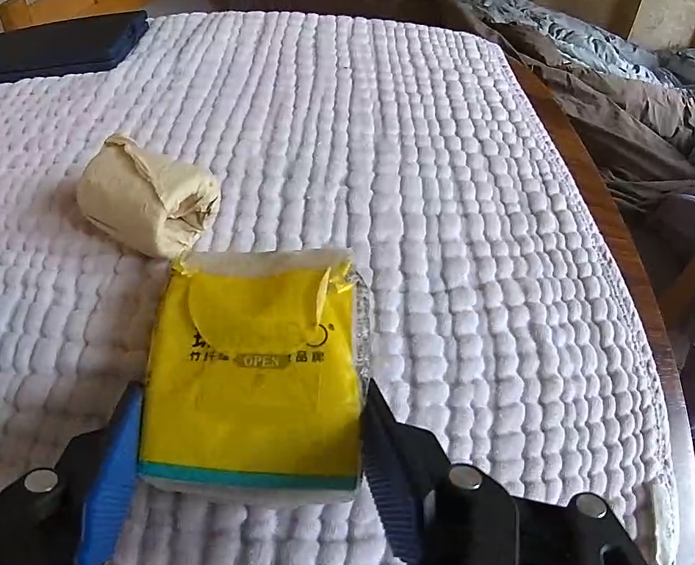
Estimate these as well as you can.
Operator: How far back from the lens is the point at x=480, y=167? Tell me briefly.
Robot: Relative to the camera, the point at x=480, y=167 sits at a depth of 204 millimeters.
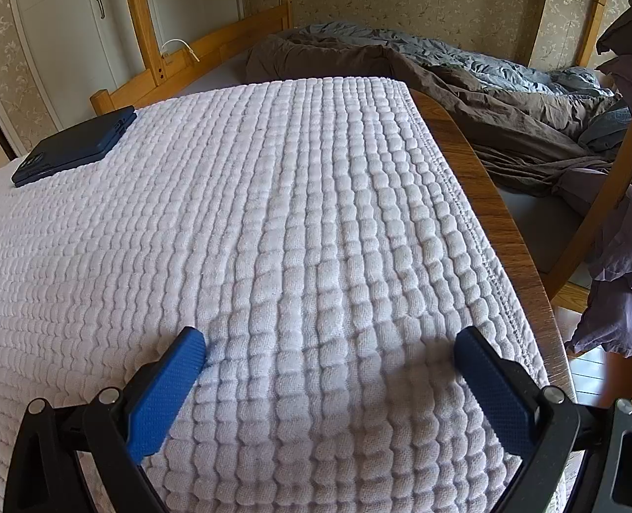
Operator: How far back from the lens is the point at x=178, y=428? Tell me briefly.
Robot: Relative to the camera, the point at x=178, y=428 sits at a depth of 89 millimeters.
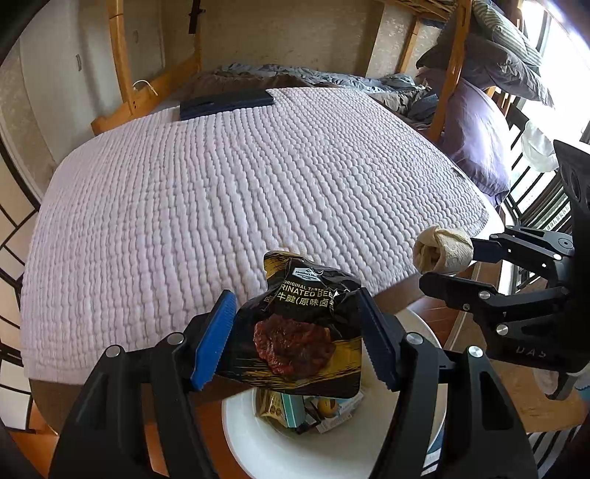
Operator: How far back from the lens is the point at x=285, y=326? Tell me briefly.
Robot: Relative to the camera, the point at x=285, y=326 sits at a depth of 104 millimeters.
